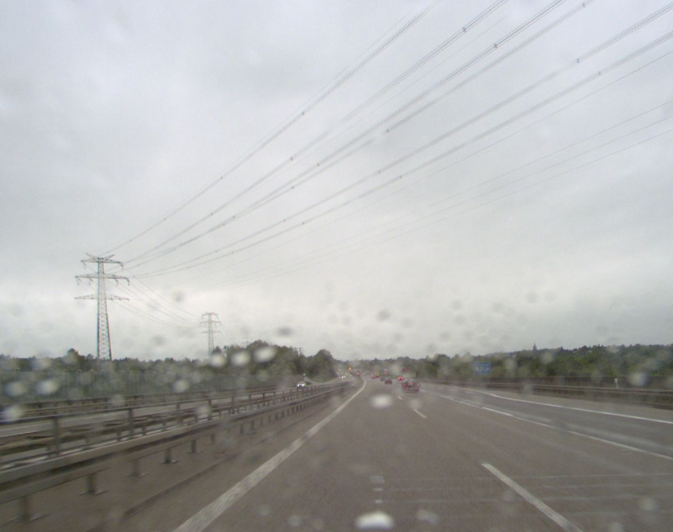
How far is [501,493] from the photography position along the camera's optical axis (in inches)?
255

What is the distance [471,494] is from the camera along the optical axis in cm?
656

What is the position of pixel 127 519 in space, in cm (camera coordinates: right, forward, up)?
(-236, 575, -280)

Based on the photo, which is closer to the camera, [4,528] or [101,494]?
[4,528]

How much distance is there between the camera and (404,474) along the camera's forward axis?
319 inches

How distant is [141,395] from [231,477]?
5383 centimetres

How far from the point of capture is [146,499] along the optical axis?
21.2 ft

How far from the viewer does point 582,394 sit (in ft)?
120

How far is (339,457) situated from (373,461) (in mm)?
869

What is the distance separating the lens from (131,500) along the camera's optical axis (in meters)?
6.38

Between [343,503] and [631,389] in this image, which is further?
[631,389]

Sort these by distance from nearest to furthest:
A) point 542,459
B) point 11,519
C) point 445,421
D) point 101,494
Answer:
point 11,519, point 101,494, point 542,459, point 445,421

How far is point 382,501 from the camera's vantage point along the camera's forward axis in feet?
20.2

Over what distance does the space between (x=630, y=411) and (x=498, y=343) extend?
5554cm

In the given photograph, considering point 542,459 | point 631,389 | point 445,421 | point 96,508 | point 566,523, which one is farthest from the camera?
point 631,389

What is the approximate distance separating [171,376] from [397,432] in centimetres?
5624

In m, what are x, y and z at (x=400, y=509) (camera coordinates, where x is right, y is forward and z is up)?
(0.75, 5.84, -2.80)

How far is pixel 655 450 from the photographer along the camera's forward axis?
9.88m

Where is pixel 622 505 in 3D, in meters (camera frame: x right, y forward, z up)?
(3.38, 5.71, -2.76)

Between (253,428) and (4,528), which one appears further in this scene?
(253,428)

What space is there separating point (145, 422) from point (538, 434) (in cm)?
1017

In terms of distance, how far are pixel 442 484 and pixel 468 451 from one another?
3.81m

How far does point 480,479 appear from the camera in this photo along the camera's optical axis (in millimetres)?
7519
